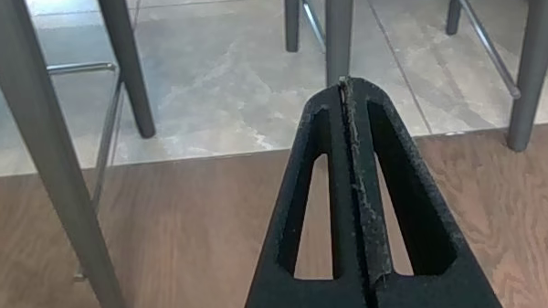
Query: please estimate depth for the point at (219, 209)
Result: 40.5 inches
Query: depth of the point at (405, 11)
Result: 59.2 inches
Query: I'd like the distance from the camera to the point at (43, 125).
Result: 23.8 inches
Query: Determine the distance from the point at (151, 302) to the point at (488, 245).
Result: 21.0 inches
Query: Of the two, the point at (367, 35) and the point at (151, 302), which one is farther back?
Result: the point at (367, 35)
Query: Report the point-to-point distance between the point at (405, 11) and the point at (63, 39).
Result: 34.1 inches
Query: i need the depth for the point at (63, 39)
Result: 57.5 inches
